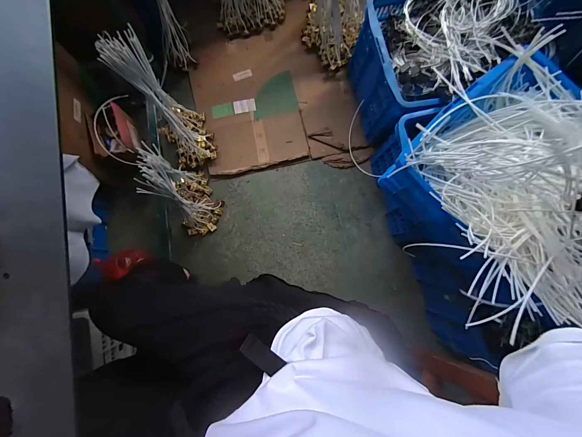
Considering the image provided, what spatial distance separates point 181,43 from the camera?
4.482 feet

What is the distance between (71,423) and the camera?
17.46 inches

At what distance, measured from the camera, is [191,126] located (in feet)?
4.284

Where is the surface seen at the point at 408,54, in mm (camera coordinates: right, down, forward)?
(439, -612, 1066)

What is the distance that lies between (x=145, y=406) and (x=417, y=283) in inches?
41.19

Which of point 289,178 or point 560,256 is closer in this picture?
point 560,256

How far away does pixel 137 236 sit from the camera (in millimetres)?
1396

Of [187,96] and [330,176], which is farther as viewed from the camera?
[187,96]

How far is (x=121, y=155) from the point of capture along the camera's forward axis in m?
1.174

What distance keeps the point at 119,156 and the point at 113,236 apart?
1.230 feet

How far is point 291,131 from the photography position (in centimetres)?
133.6

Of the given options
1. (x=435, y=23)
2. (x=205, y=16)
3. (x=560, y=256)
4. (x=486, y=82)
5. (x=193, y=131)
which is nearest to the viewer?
(x=560, y=256)

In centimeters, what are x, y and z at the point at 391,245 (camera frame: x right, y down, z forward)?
(44.2, 12.0, 126.1)

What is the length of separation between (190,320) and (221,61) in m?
1.364

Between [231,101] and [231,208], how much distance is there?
523 mm

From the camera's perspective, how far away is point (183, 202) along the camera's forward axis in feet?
3.286

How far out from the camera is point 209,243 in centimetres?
122.7

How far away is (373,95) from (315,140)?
31.0 cm

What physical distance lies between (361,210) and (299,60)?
31.64 inches

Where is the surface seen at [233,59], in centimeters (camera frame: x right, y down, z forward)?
(-28.9, -80.0, 143.7)

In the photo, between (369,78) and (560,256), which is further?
(369,78)

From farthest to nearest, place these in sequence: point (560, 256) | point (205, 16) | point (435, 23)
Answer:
point (205, 16) → point (435, 23) → point (560, 256)

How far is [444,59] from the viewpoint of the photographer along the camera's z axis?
1.025 meters
